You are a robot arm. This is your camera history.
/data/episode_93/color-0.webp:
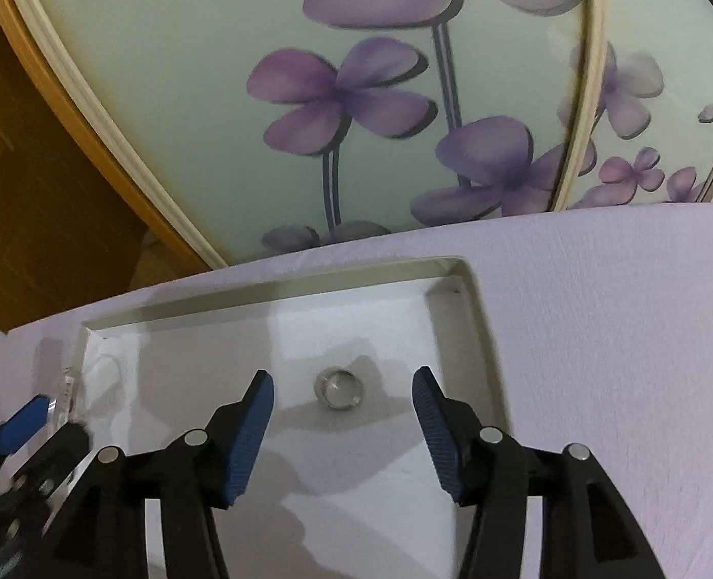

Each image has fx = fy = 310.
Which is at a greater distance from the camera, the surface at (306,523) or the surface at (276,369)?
surface at (276,369)
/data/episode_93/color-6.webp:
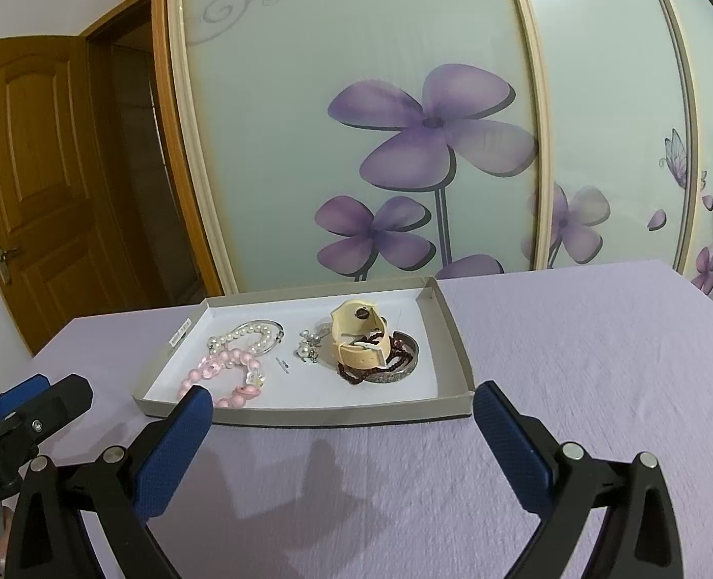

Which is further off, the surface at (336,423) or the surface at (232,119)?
surface at (232,119)
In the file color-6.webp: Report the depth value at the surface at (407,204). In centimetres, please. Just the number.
68.6
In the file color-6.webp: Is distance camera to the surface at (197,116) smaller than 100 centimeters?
yes
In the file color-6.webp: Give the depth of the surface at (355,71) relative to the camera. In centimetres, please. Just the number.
54.5
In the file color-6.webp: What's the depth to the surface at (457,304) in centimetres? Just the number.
35.3
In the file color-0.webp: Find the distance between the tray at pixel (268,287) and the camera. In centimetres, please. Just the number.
16.8
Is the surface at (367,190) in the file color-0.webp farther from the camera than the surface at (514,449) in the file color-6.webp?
yes
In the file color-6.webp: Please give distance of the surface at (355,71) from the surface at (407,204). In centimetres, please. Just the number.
32.3
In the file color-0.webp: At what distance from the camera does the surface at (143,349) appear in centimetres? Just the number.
18.4
